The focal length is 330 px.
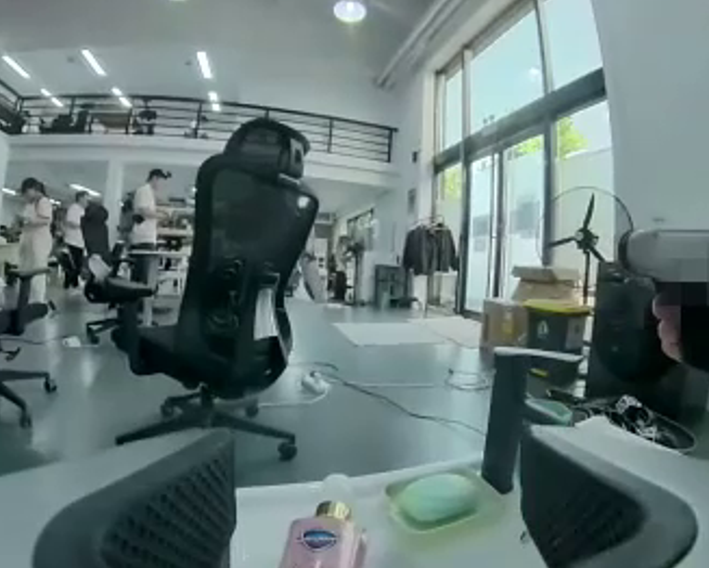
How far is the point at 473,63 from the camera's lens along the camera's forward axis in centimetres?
472.9

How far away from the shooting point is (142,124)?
17.076 ft

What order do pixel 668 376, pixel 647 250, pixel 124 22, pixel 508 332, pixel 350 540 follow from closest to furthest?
pixel 647 250 < pixel 350 540 < pixel 668 376 < pixel 508 332 < pixel 124 22

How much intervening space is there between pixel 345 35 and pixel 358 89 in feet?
3.795

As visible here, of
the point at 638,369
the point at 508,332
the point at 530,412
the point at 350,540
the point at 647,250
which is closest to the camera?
the point at 647,250

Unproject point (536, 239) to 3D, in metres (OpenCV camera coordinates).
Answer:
(2.178, -0.529, 3.567)

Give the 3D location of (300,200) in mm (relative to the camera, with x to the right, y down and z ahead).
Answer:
(-191, -291, 1122)

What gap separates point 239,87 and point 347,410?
643.9cm

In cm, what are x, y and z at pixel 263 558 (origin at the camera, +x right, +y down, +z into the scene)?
(-8.8, 25.4, 25.2)

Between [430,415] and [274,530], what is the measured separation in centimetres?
155.5

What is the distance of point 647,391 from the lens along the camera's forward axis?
1337mm

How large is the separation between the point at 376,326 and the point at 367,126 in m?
4.446

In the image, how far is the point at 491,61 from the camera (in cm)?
428.3

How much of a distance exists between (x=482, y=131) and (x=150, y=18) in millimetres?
6461

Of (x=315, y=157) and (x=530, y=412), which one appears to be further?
(x=315, y=157)

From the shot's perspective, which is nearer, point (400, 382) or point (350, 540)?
point (350, 540)

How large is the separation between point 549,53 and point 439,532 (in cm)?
477.3

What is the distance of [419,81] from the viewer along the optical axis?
5.770 metres

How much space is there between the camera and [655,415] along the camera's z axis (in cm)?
121.8

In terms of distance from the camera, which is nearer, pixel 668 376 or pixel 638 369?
pixel 668 376

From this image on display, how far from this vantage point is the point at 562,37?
2.891 meters

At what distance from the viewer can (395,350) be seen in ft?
9.934

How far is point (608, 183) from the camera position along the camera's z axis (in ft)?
8.523
